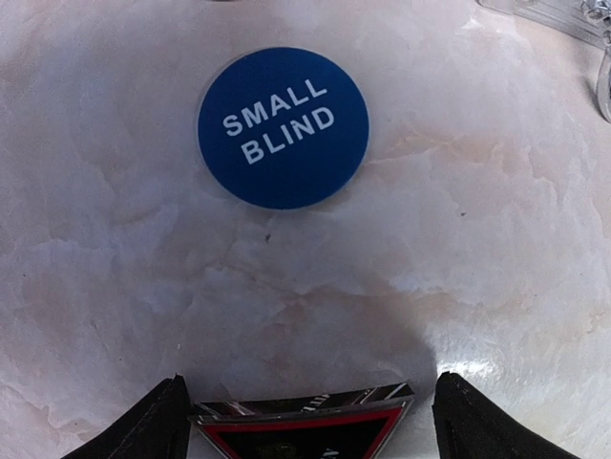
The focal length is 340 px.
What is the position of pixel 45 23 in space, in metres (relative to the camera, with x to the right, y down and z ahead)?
(-0.107, -0.084, 0.090)

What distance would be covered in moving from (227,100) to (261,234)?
1.57 inches

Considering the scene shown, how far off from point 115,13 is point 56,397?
0.481 feet

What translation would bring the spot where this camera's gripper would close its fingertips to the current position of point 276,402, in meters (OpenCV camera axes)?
(-0.011, 0.003, 0.002)

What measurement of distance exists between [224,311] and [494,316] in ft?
0.29

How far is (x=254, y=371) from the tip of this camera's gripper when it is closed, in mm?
19

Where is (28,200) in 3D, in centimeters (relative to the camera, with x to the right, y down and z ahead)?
(-10.1, -1.1, 9.3)

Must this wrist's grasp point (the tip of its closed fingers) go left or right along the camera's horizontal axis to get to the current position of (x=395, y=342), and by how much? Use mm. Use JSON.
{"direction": "right", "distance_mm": 26}

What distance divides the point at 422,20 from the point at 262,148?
2.80 inches

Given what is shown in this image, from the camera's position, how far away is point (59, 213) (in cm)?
9.3

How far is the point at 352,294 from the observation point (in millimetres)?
97

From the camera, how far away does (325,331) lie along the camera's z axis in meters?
0.10

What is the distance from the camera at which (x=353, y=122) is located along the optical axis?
9.2cm

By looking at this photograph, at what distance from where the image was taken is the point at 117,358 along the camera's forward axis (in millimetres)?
95

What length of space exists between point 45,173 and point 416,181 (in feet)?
0.41

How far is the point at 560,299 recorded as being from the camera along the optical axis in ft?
0.33

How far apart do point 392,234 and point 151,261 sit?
7.3 centimetres

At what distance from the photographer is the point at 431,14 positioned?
95 mm

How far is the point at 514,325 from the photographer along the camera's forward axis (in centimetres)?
9.9

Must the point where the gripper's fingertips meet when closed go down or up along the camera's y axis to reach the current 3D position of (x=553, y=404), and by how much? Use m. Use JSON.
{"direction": "down", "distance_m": 0.022}

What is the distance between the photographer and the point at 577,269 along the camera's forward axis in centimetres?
10.0

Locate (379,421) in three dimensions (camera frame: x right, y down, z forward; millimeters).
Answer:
(22, 59, 91)
